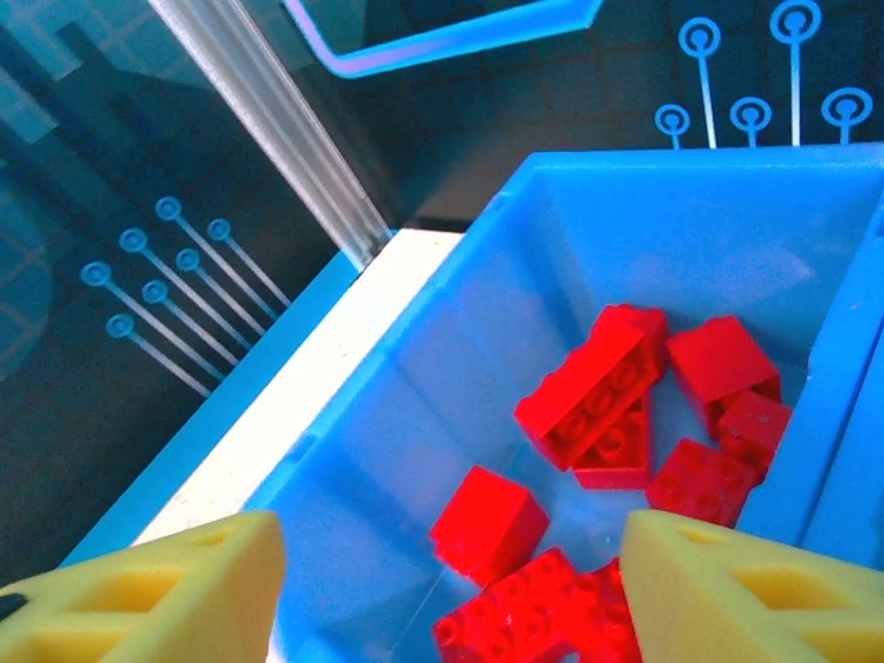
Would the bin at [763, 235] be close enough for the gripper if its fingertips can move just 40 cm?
Yes
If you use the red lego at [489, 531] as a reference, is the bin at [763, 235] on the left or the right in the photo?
Right
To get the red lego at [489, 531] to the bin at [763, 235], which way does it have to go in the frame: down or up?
Up
